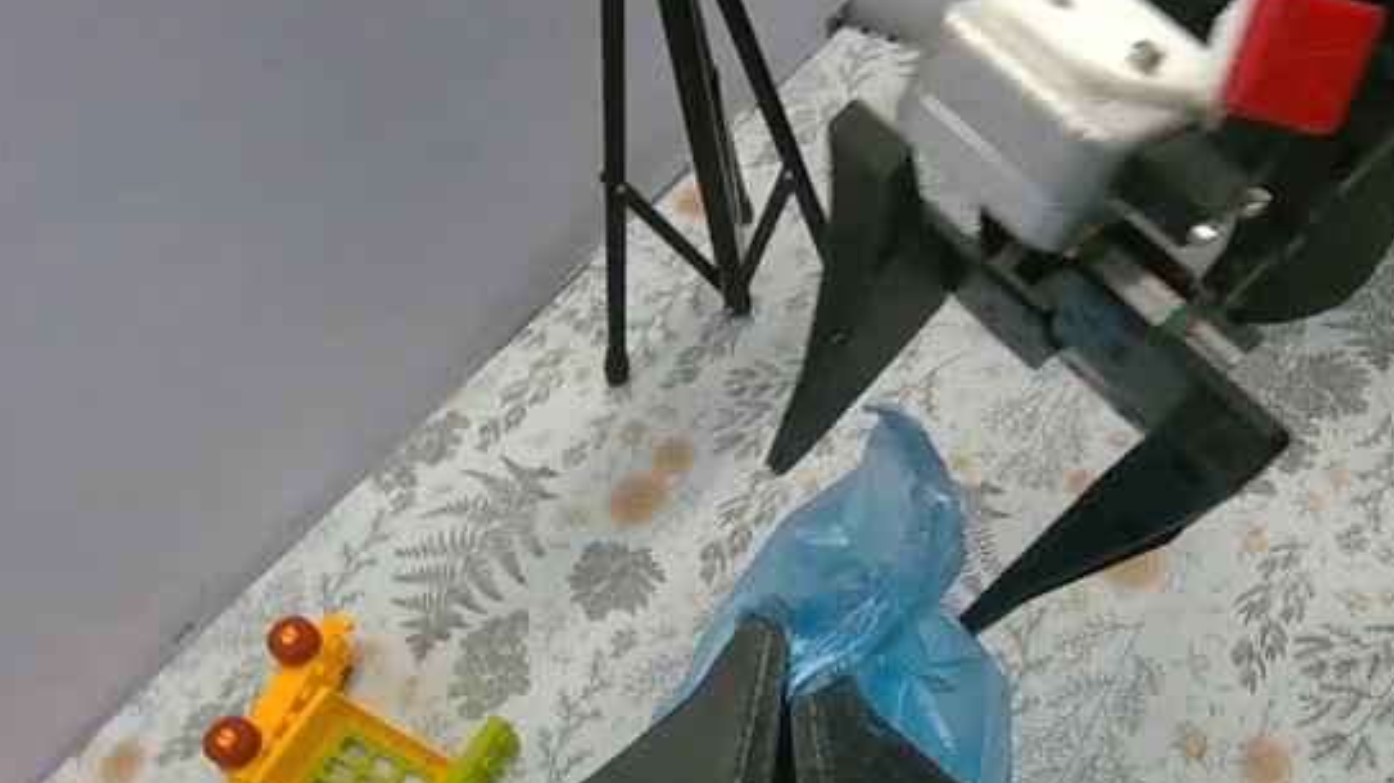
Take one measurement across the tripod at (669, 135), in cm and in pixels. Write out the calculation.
True span ≈ 11.0 cm
Opposite edges: (603, 139), (793, 130)
Span in the image = √((793 − 603)² + (139 − 130)²) = 190 px
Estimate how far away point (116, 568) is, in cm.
60.3
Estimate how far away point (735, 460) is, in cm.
68.2
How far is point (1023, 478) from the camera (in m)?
0.65
